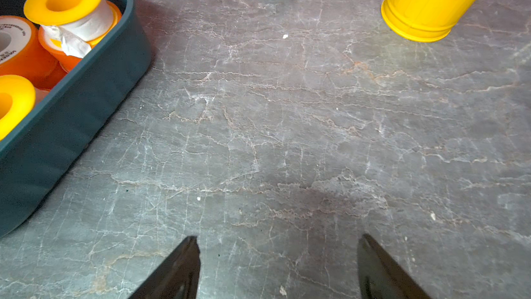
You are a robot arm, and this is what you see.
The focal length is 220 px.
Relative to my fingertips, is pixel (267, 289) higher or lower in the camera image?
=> Pixel (267, 289) is lower in the camera image.
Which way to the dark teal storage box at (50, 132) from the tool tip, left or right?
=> Left for the dark teal storage box at (50, 132).
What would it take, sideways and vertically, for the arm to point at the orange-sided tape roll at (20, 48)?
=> Move 0.225 m left and 0.061 m up.
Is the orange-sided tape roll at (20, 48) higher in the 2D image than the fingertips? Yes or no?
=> Yes.
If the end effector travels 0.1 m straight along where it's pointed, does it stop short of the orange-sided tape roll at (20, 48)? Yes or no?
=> Yes
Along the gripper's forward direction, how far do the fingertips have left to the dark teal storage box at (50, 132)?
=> 0.079 m in the pointing direction.
